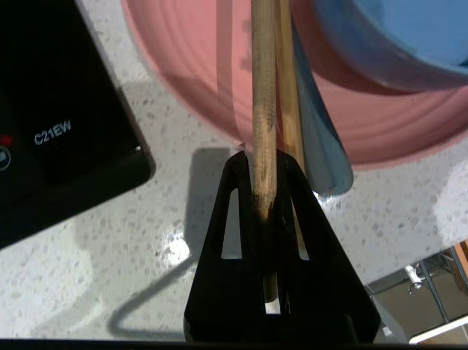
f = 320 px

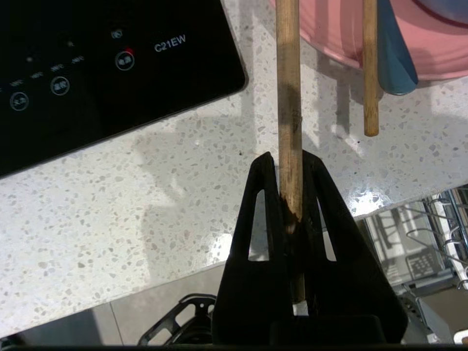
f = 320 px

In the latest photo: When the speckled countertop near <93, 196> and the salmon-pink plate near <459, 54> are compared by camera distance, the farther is the speckled countertop.
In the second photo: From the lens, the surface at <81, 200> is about 22 centimeters away.
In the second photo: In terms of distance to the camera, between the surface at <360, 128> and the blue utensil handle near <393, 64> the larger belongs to the surface at <360, 128>.
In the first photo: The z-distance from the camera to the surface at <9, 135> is 16 centimeters.
